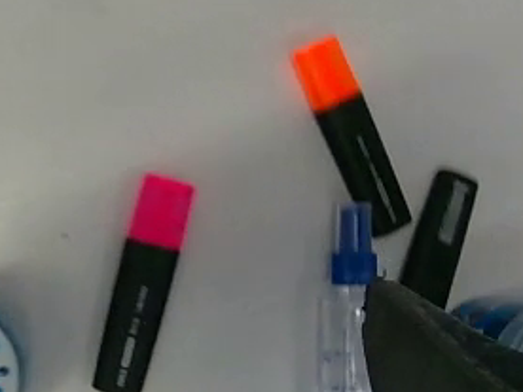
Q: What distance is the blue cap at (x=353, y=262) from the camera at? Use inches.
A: 14.2in.
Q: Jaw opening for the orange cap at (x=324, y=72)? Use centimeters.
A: 2.5cm.
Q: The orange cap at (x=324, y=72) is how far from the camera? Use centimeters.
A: 37.1cm.
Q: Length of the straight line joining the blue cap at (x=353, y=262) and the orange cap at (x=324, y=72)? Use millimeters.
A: 95mm.
